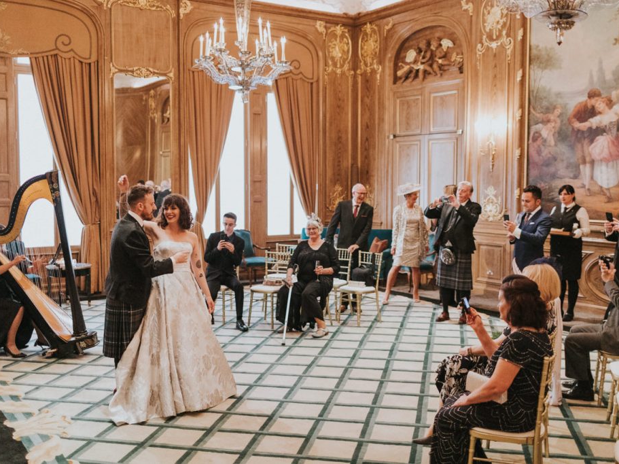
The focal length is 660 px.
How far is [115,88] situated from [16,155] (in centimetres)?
154

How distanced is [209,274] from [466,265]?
2774 mm

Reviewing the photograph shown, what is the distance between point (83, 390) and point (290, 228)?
19.5ft

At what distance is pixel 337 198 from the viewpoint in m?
10.7

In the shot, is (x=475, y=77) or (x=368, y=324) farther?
(x=475, y=77)

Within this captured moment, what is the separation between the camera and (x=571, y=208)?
6.98m

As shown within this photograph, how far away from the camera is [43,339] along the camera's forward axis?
19.8 ft

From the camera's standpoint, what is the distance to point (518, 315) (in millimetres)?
3009

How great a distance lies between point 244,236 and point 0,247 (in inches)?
163

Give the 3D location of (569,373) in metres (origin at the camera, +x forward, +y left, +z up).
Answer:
(4.60, -1.82, -0.99)

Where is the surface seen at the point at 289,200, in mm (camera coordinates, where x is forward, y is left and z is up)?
(10521, 313, 508)

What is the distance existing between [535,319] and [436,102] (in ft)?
23.0

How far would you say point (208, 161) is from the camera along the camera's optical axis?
9551 millimetres

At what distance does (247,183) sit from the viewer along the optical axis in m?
10.1

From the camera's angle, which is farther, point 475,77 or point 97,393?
point 475,77

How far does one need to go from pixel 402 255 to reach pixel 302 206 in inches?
112

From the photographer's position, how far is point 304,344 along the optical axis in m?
6.29

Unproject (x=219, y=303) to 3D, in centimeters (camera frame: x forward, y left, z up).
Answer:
(819, 111, -88)

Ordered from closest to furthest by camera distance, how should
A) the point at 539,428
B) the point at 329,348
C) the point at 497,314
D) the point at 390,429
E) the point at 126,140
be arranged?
the point at 539,428 → the point at 390,429 → the point at 329,348 → the point at 497,314 → the point at 126,140

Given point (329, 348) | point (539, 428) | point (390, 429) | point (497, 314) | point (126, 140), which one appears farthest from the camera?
point (126, 140)

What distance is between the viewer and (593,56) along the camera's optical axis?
7.46 m

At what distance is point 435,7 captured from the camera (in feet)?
30.7
